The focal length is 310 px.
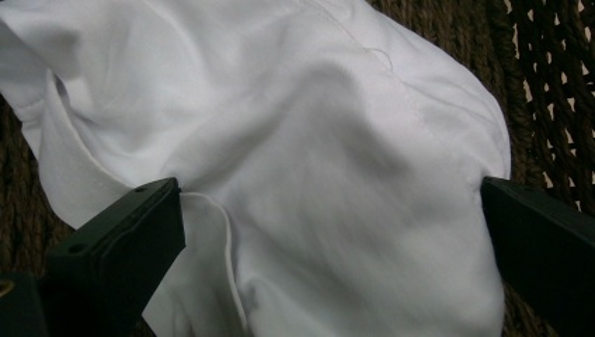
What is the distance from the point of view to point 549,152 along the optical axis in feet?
0.486

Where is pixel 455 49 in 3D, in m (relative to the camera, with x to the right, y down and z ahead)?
(0.084, -0.063, 0.161)

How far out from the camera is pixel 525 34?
0.158 meters

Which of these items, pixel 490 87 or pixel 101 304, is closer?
pixel 101 304

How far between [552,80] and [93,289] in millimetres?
196

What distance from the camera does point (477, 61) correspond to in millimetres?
160

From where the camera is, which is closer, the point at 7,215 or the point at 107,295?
the point at 107,295

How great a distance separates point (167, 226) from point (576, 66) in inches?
7.14

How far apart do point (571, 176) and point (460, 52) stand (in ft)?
0.259

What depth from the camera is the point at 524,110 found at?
157mm

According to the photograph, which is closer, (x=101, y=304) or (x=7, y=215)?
(x=101, y=304)

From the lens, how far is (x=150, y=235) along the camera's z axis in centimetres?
7.2

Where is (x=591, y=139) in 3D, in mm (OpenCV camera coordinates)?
(129, -13, 133)

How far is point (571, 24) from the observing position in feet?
0.455

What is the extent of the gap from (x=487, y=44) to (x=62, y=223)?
219mm

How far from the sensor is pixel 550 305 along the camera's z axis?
66 mm

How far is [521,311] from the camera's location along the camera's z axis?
0.461 ft
